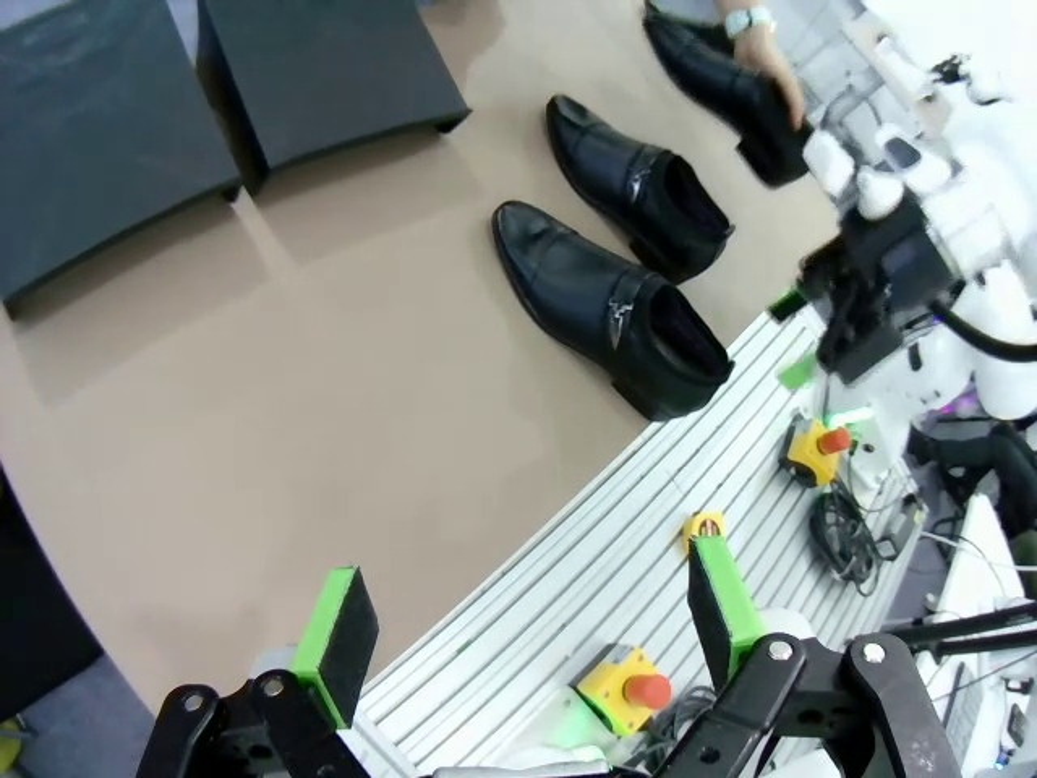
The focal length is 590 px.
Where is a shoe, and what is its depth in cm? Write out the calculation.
Pixel: (600, 303)
Edges: (495, 212), (711, 395)
Apparent span = √((711 - 495)² + (395 - 212)²) = 283 px
Real span ≈ 27.1 cm
Depth = focal length × real span / apparent span = 590 × 27.1 / 283 = 56.5 cm
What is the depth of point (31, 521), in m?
0.309
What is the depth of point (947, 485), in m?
2.511
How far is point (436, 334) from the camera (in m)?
0.507
